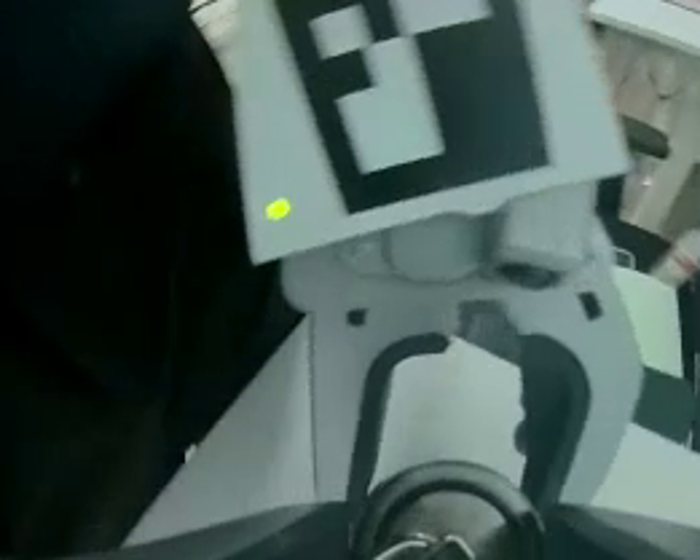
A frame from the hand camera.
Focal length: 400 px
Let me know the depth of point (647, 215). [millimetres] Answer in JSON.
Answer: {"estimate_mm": 926}
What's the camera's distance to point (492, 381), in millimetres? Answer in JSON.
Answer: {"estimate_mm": 260}
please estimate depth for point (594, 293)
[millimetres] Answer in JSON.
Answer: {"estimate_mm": 121}
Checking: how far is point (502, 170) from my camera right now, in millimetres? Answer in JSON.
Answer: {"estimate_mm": 100}
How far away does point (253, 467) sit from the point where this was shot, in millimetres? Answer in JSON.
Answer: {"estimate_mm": 252}
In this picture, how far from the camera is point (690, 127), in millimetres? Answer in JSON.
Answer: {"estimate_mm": 693}
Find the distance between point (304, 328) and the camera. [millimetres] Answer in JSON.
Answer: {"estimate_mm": 303}
